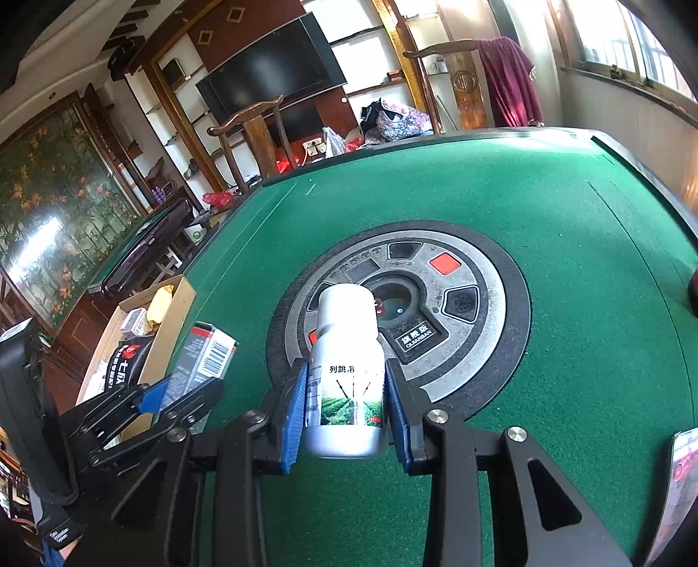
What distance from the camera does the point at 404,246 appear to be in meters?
0.27

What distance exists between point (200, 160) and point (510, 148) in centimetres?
294.2

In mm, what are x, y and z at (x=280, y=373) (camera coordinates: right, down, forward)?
(-55, 65, 214)

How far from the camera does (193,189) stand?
2.55 m

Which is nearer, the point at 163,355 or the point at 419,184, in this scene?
the point at 163,355

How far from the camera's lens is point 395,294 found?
0.23 meters

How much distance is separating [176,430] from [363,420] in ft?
0.21

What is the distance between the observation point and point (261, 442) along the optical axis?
6.8 centimetres

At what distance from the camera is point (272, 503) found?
137 mm

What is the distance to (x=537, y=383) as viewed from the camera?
5.13 inches

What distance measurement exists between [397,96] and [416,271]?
2.09 meters

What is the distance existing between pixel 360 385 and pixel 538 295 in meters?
0.16

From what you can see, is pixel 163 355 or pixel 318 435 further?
pixel 163 355

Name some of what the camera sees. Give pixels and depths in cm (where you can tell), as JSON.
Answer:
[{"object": "shiny packet", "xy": [681, 471]}, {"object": "white bottle", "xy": [347, 371], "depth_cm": 10.0}]

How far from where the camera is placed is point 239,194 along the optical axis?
2354mm

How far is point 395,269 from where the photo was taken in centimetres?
24.6

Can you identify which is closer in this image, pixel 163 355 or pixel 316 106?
pixel 163 355

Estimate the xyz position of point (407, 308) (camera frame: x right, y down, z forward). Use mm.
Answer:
(49, 10, 212)
